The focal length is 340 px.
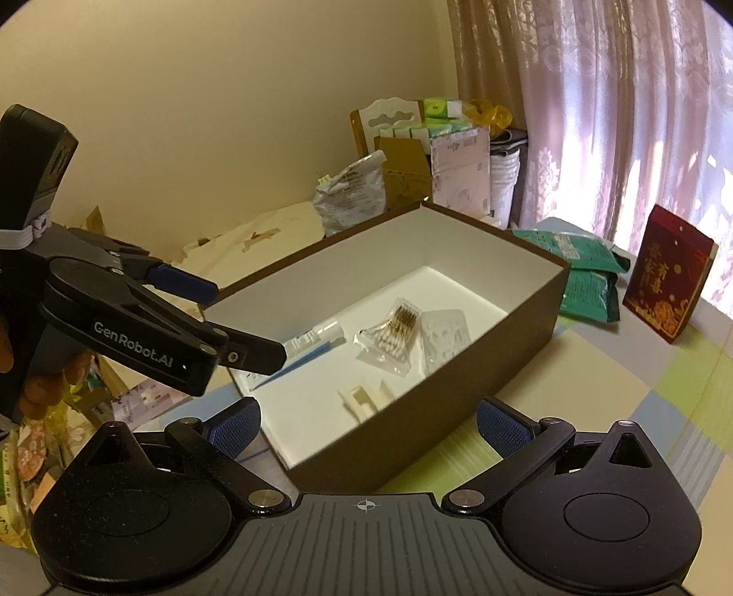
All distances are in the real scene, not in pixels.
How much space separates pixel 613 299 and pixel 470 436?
30.5cm

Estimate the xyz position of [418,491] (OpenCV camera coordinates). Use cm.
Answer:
(4.8, 16.3, 28.0)

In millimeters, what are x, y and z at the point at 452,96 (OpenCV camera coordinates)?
(496, -1245, 1617)

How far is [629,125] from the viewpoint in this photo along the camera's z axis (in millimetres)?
862

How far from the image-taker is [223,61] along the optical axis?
1068mm

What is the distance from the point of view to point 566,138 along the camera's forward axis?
117.3 centimetres

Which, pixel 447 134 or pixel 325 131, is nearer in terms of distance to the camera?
pixel 447 134

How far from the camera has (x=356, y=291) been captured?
0.49m

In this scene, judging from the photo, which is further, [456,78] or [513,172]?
[456,78]

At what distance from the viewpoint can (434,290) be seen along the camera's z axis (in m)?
0.49

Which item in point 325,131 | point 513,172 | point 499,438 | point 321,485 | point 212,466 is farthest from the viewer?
point 325,131

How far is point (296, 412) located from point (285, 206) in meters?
1.45

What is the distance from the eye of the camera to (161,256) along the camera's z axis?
140.4cm

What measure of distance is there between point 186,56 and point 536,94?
1.55 m

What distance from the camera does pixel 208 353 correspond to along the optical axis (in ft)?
0.39

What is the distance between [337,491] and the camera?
242 mm

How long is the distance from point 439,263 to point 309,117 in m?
1.30

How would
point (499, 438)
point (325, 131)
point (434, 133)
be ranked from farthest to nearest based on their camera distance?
1. point (325, 131)
2. point (434, 133)
3. point (499, 438)

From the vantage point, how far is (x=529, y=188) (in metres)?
1.49

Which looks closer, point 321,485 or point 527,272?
point 321,485

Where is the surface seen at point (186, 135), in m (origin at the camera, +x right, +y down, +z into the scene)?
(-0.774, -0.773, 1.177)

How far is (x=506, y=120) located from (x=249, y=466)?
61.85 inches

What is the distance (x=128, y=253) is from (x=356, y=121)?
1.29 metres
